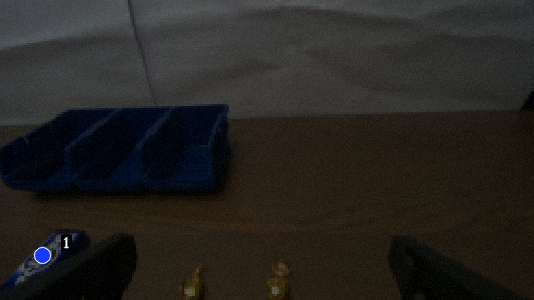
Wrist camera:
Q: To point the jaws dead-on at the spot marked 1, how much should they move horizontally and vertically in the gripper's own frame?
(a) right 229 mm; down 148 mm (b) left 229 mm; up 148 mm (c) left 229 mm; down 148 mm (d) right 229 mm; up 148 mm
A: (c) left 229 mm; down 148 mm
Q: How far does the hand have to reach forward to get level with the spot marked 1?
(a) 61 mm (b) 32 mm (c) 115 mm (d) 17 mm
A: (c) 115 mm
